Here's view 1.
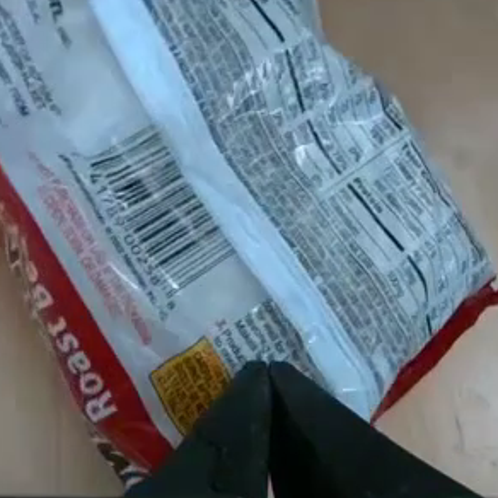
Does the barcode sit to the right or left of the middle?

Left

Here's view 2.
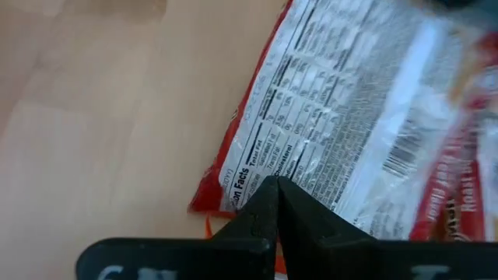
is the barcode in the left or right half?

Right

